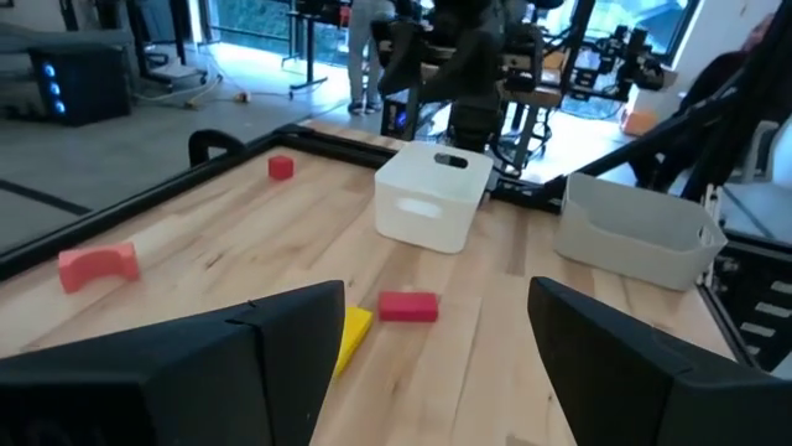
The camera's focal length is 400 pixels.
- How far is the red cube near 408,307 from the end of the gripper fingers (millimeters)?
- Close to 316 mm.
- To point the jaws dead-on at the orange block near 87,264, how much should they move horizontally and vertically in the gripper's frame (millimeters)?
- You'd move 326 mm left and 117 mm down.
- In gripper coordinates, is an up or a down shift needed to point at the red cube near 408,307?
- It's down in the gripper's frame.
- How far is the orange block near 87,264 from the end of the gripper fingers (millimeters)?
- Close to 436 mm.
